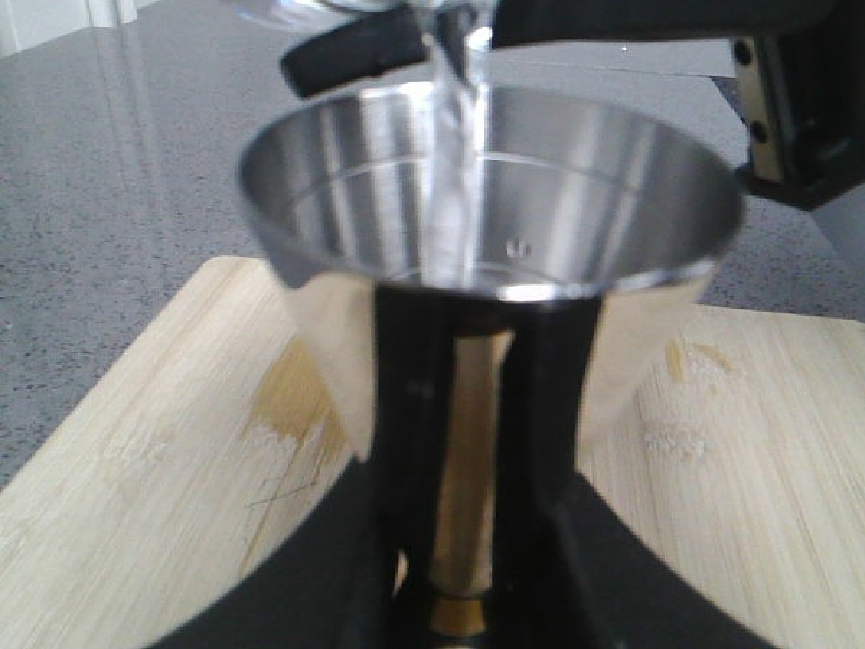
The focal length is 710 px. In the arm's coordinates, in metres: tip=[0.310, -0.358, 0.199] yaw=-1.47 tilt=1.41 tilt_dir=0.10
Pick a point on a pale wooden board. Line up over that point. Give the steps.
Pale wooden board: at (760, 460)
Where the gripper would land: (459, 476)
Gap right in the picture ≈ 0.093 m
Gap up in the picture ≈ 0.075 m
Picture right, in the arm's axes = (cos(yaw), sin(yaw)) = (cos(-1.47), sin(-1.47)) = (0.101, -0.995)
Picture up, in the arm's axes = (-sin(yaw), cos(yaw)) = (0.995, 0.101)
Move = gap right · picture right + gap up · picture up = 0.093 · (0.101, -0.995) + 0.075 · (0.995, 0.101) = (0.084, -0.085) m
Goal = tip + move = (0.310, -0.358) + (0.084, -0.085) = (0.394, -0.443) m
Distance to move = √(0.084² + (-0.085)²) = 0.120 m
Lined up to begin with (within 0.02 m)? 0.120 ≥ 0.02, so no
